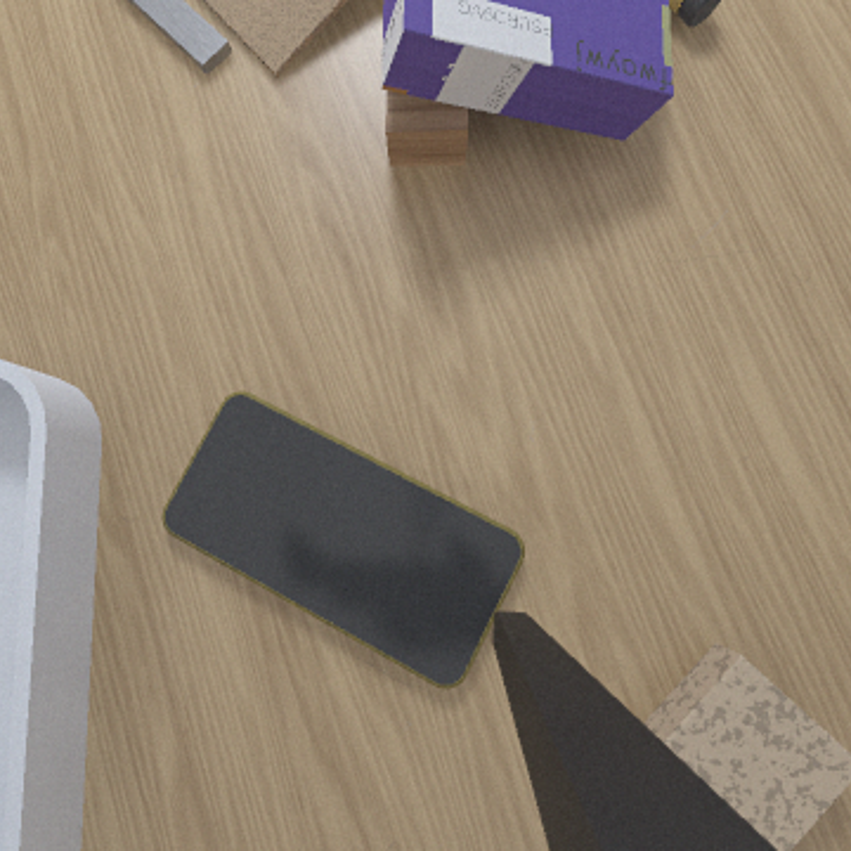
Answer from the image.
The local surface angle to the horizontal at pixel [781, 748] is 0°.
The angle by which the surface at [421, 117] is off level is 0°.
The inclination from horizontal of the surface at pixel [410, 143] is 89°.
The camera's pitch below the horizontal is 82°.
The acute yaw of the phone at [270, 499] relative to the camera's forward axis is 62°.
